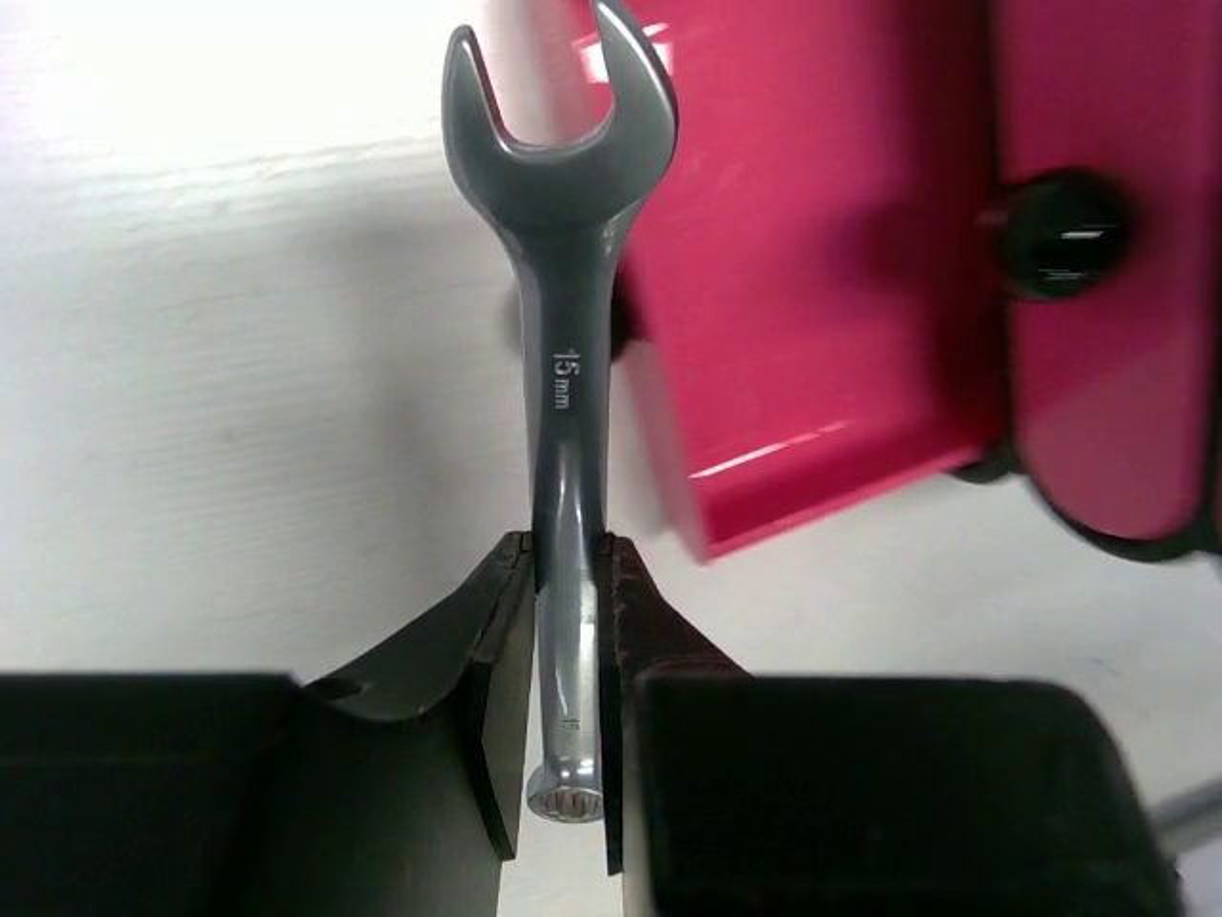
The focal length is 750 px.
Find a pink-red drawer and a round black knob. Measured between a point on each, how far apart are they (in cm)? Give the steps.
Pink-red drawer: pixel (802, 289), depth ≈ 24.8 cm
Round black knob: pixel (1060, 232), depth ≈ 16.6 cm
Offset in the image plane ≈ 3.6 cm
Depth offset = 24.8 − 16.6 = 8.2 cm
Total distance = √(offset in the image plane² + depth offset²) = √(3.6² + 8.2²) = 9.0 cm
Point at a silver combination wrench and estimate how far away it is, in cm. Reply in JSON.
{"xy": [568, 362], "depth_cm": 11.8}
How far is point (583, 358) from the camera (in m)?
0.12
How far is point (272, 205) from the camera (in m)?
0.20
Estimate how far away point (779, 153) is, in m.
0.23
